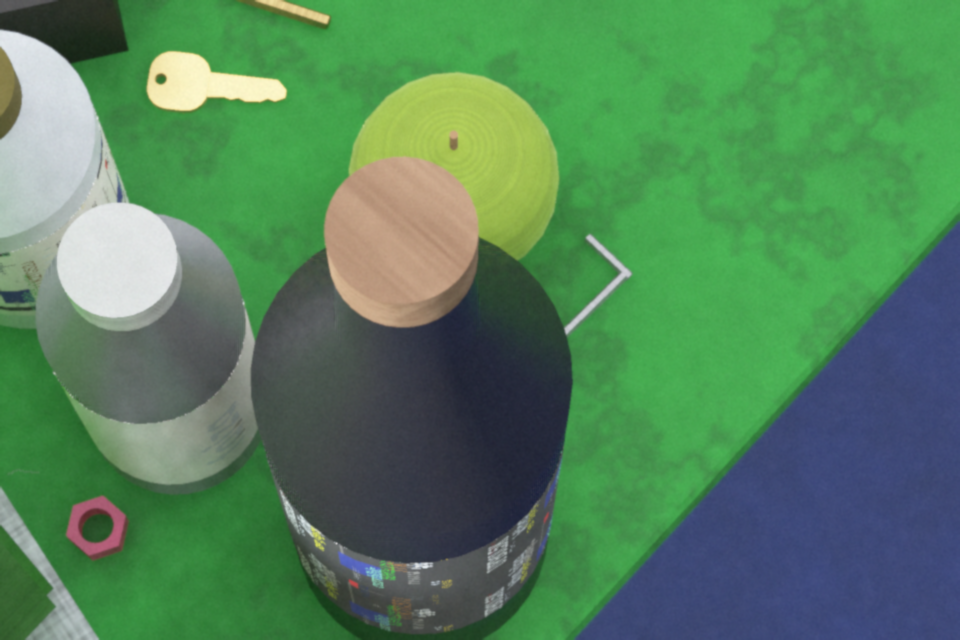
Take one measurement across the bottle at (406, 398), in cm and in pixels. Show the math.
Actual span ≈ 7.4 cm
Edges: (251, 398), (570, 398)
Span in the image = 570 − 251 = 319 px
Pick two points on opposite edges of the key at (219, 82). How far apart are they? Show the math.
Actual span ≈ 4.1 cm
Edges: (148, 82), (279, 82)
Span in the image = 279 − 148 = 131 px
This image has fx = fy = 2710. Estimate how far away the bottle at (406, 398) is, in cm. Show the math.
Depth = focal length × actual span / span in the image = 2710 × 7.4 / 319 = 62.9 cm
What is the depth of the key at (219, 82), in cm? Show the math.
Depth = focal length × actual span / span in the image = 2710 × 4.1 / 131 = 84.8 cm
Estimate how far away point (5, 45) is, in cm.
74.7
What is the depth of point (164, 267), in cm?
67.7
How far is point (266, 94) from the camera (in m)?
0.851
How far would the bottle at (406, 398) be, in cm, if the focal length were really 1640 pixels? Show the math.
Depth = focal length × actual span / span in the image = 1640 × 7.4 / 319 = 38.0 cm
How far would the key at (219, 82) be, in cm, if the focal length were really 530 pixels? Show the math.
Depth = focal length × actual span / span in the image = 530 × 4.1 / 131 = 16.6 cm
